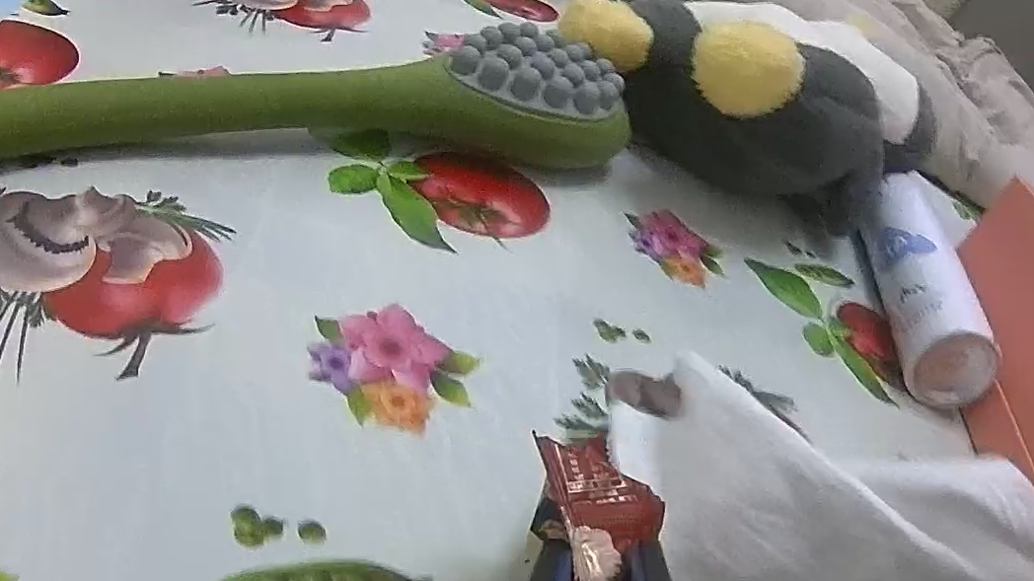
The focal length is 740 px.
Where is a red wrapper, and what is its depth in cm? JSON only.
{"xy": [612, 513], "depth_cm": 15.6}
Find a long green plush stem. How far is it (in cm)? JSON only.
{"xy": [518, 134], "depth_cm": 34.2}
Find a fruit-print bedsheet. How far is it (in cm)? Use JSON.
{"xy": [135, 405], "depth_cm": 18.5}
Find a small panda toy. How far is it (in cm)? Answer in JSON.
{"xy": [771, 103], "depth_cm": 34.5}
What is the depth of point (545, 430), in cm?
25.7
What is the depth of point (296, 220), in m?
0.268
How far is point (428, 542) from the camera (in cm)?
20.6
